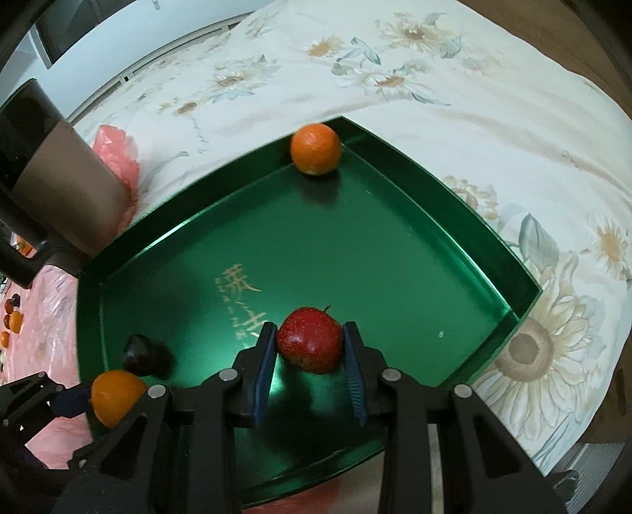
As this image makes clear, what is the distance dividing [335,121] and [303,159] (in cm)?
6.3

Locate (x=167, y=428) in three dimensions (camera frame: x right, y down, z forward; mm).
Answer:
(-44, 50, 53)

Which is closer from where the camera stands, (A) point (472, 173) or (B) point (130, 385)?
(B) point (130, 385)

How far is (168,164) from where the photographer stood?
0.783 ft

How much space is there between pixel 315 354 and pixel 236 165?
6.40 inches

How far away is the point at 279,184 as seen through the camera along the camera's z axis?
199 mm

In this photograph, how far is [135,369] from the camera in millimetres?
117

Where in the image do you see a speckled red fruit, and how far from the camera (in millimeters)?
[309, 339], 102 millimeters

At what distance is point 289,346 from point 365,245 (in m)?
0.088

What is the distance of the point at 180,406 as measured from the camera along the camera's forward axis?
0.065 metres

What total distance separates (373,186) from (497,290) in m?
0.124

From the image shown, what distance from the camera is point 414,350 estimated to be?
12.2cm

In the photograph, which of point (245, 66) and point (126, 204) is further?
point (245, 66)

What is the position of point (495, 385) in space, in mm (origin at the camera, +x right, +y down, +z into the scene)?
(110, 71, 99)

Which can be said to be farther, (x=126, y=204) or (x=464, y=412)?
(x=126, y=204)

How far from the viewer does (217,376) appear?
0.075m

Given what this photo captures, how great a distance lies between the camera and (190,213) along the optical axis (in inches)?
7.64

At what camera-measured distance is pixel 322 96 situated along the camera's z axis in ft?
0.825

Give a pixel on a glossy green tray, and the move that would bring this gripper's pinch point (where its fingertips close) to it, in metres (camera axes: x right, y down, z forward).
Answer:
(454,221), offset (0.097, -0.066, 0.014)
